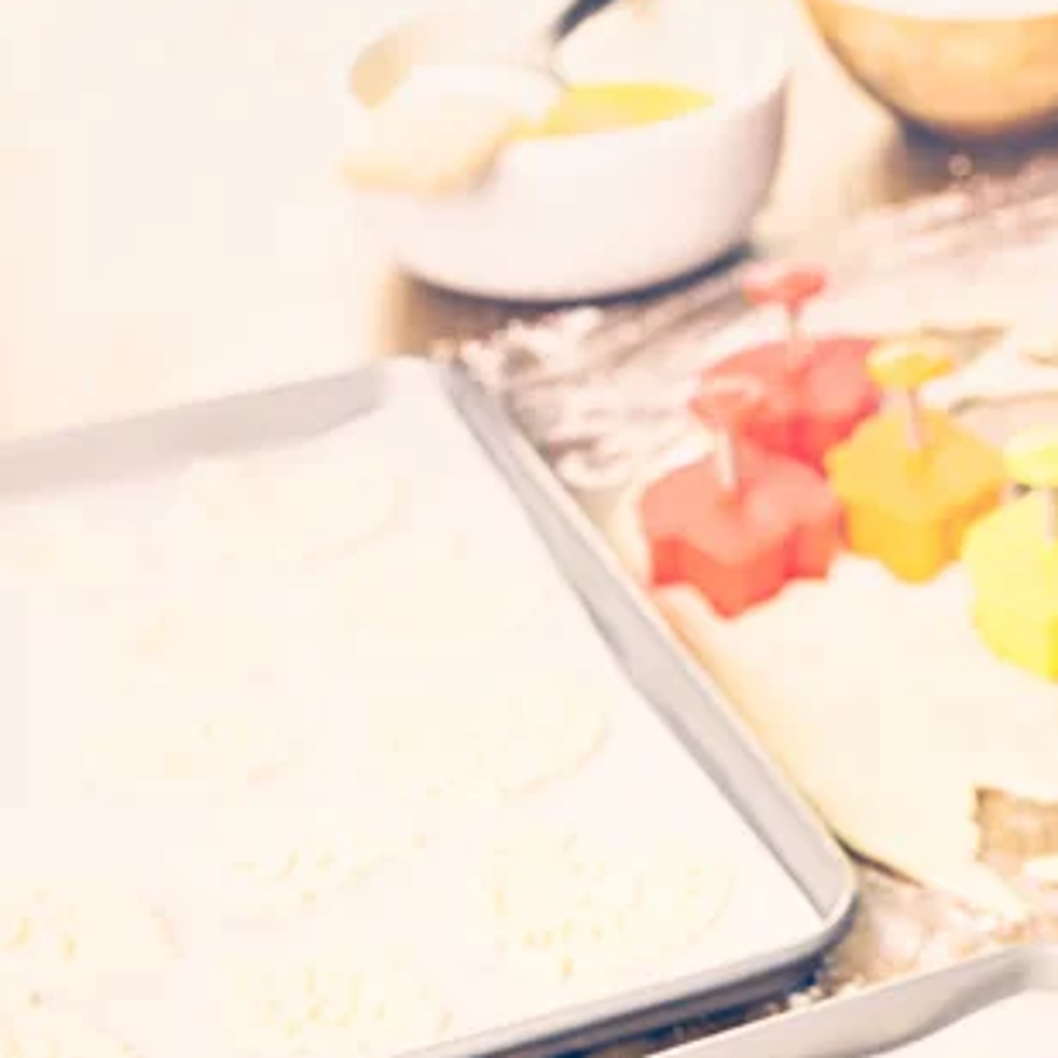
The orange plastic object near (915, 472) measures five centimetres across.
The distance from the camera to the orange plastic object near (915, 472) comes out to ninety-one centimetres.
